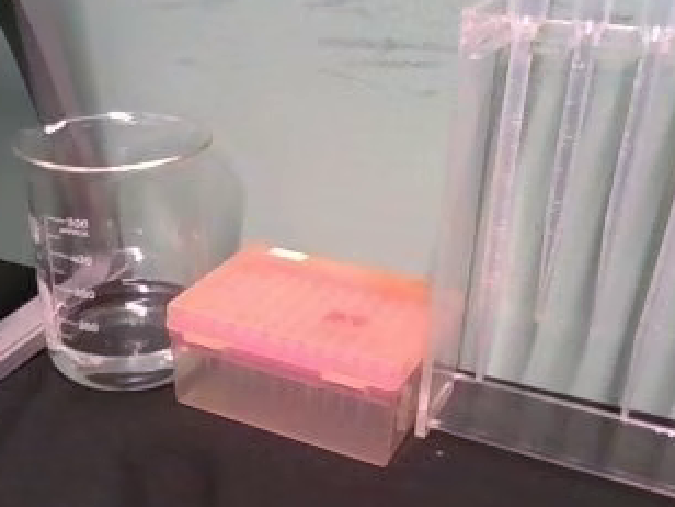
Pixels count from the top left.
- What depth does the camera see the point at <358, 494> at? A rough figure will do. Spell it out.
- fourteen inches
- Which one is deeper in the image, the point at <509, 117> or the point at <139, 73>?
- the point at <139, 73>
- Calculate the distance from the point at <507, 113> to the point at <397, 224>. A rough figure will do. Spell it out.
- three inches
- In three-dimensional space, how far apart are the point at <176, 7> and the point at <261, 77>? A rough figure will do. Spell it out.
- two inches
